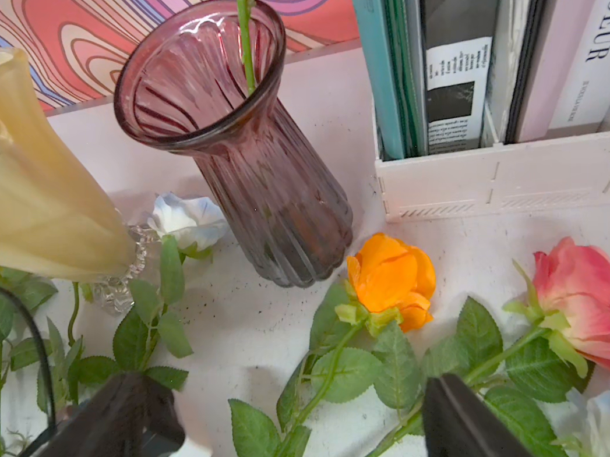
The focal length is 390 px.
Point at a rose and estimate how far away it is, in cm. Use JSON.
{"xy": [591, 314], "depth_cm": 24.2}
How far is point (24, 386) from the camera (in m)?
0.388
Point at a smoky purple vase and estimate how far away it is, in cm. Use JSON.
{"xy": [187, 110], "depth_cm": 24.4}
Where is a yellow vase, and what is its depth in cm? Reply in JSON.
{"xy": [1, 199], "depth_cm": 23.9}
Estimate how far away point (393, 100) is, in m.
0.245
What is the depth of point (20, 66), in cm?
25.1
